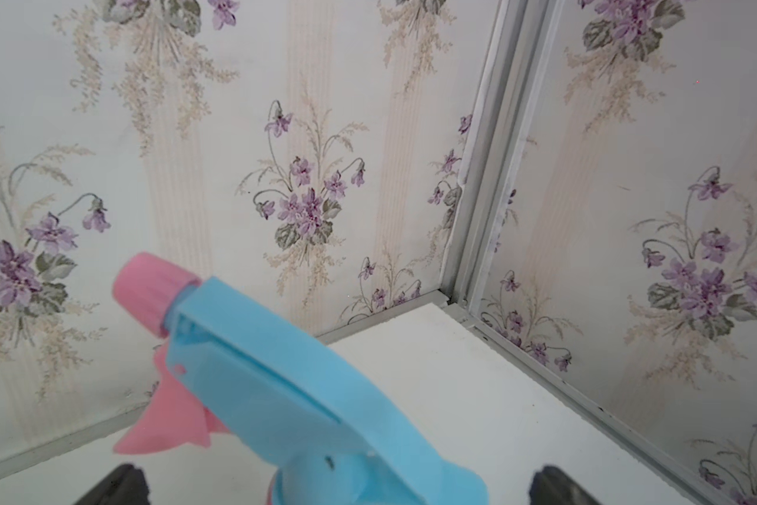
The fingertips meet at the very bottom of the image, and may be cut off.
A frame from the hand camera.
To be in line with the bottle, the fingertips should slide 17 millimetres to the left.
